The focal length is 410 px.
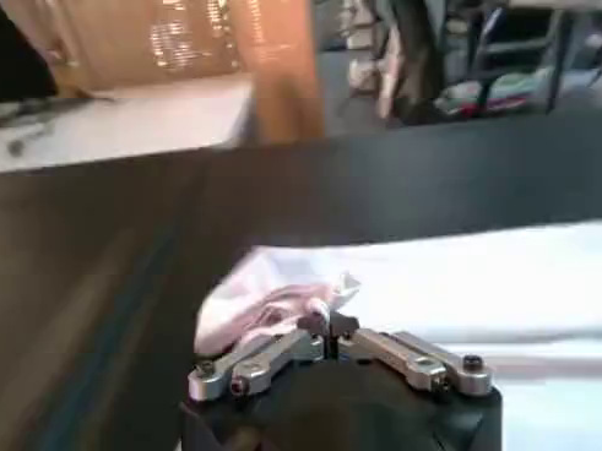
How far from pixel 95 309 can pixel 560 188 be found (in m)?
0.428

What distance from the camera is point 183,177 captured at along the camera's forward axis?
52.1cm

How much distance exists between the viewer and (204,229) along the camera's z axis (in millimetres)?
407

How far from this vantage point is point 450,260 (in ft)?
1.034

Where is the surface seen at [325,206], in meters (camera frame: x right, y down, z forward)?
(0.025, -0.019, 0.413)

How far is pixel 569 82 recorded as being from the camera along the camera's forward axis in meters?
2.623

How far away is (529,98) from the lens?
59.71 inches

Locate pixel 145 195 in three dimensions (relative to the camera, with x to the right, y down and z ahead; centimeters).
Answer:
(-18.7, -3.6, 48.8)

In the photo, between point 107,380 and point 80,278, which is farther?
point 80,278

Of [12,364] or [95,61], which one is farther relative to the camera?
[95,61]

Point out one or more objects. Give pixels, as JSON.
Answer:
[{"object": "white cloth", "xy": [287, 306]}]

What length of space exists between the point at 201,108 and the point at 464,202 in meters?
0.604

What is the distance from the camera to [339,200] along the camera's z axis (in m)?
0.421

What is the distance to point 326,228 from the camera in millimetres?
379

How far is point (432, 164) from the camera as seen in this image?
0.457 meters

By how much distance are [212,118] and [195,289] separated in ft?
1.636

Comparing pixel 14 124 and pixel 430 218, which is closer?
pixel 430 218

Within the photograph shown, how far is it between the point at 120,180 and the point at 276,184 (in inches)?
8.66
